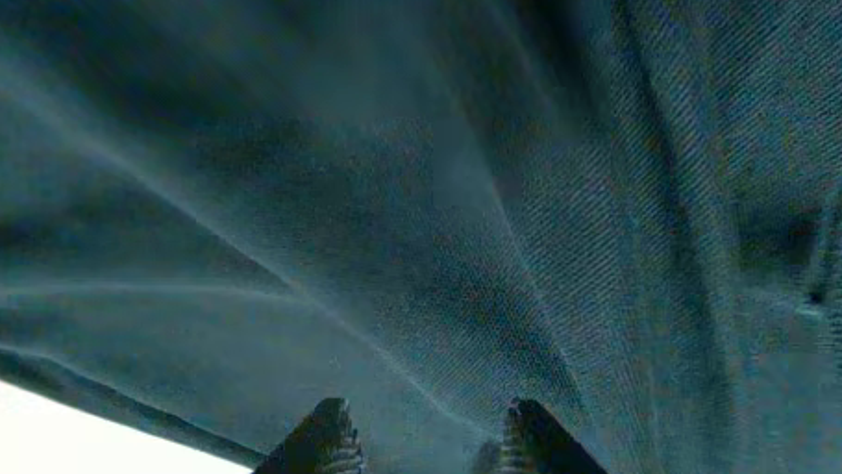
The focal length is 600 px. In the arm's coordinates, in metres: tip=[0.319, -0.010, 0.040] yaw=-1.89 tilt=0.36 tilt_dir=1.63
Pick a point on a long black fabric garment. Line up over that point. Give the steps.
Long black fabric garment: at (426, 149)
Where the gripper would land: (504, 252)
Gap right in the picture ≈ -0.019 m
Gap up in the picture ≈ 0.022 m
Picture right, in the arm's axes = (cos(yaw), sin(yaw)) = (cos(-1.89), sin(-1.89)) = (-0.314, -0.949)
Picture up, in the arm's axes = (-sin(yaw), cos(yaw)) = (0.949, -0.314)
Move = gap right × picture right + gap up × picture up = -0.019 × (-0.314, -0.949) + 0.022 × (0.949, -0.314) = (0.027, 0.011) m
Goal = tip + move = (0.319, -0.010) + (0.027, 0.011) = (0.346, 0.001) m
Length of the move = √(0.027² + 0.011²) = 0.029 m
Already lined up (within 0.02 m)? 0.029 ≥ 0.02, so no
